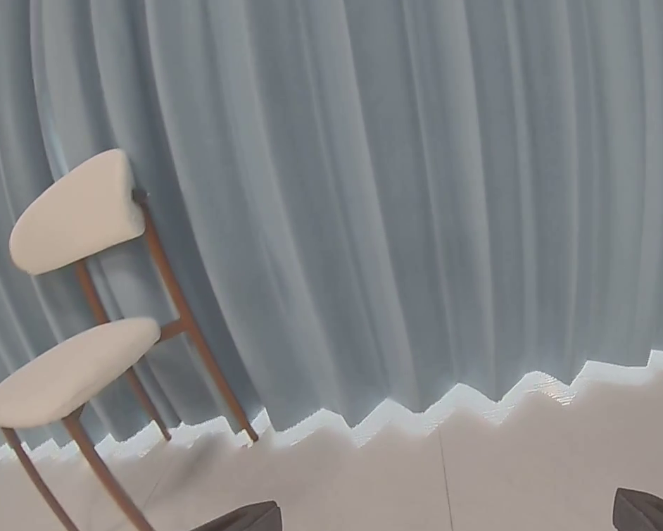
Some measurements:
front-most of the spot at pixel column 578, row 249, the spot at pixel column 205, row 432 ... The spot at pixel column 578, row 249
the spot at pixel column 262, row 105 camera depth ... 70.8 cm
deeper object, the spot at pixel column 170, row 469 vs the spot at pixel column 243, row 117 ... The spot at pixel column 170, row 469
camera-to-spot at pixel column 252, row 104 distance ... 72.2 cm
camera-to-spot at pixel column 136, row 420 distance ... 112.2 cm
